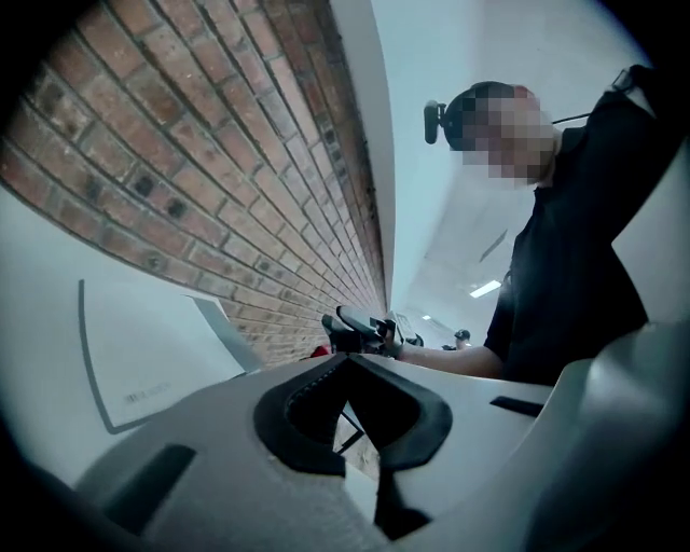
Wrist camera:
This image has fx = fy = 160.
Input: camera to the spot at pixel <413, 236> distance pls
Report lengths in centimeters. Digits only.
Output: 131.8
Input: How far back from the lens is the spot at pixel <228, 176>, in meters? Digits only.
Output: 0.269
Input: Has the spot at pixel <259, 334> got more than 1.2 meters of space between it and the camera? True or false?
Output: false
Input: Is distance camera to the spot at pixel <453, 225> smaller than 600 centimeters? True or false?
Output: true
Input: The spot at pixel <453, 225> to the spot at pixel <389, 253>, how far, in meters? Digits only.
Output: 2.276
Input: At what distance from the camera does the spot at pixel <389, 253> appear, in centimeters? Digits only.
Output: 115.7
